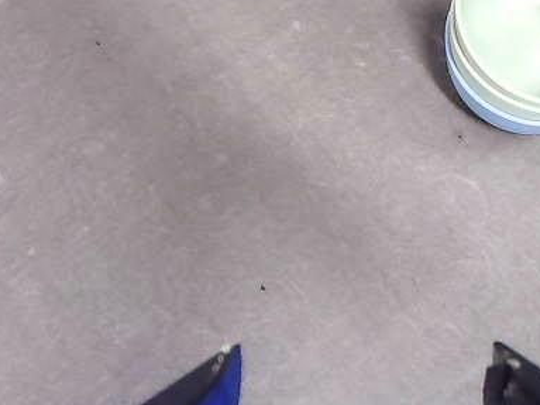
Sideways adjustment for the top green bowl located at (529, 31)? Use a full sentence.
To line the gripper up with the top green bowl located at (529, 31), it needs to move 12.9 cm right.

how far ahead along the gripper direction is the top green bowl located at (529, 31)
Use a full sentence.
The approach depth from the fingertips to the top green bowl located at (529, 31) is about 41.6 cm.

